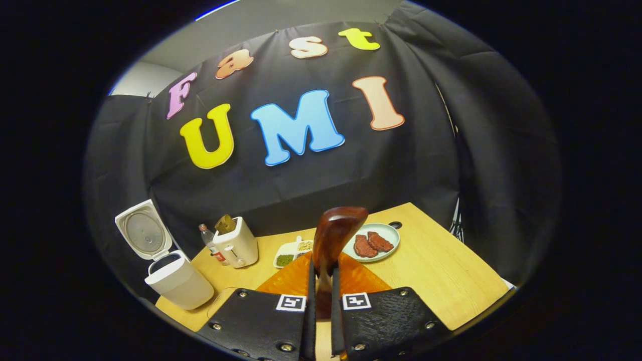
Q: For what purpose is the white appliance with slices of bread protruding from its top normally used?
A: It is normally used for toasting slices of bread.
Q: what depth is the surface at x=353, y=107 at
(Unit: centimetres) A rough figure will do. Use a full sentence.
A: The camera's distance to the surface at x=353, y=107 comes out to 64 centimetres.
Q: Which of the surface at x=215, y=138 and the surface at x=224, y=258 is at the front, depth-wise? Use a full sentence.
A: Comparing how far the surface at x=215, y=138 and the surface at x=224, y=258 are from the camera, the nearer is the surface at x=224, y=258.
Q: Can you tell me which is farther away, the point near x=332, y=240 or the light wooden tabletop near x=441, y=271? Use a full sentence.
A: In terms of distance to the camera, between the point near x=332, y=240 and the light wooden tabletop near x=441, y=271 the larger belongs to the light wooden tabletop.
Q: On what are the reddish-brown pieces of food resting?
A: On a pale plate.
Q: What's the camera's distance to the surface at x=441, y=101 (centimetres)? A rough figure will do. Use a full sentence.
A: From the viewpoint of this photo, the surface at x=441, y=101 is 53 centimetres away.
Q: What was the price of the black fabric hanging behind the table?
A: The price of the black fabric cannot be determined from the photo.
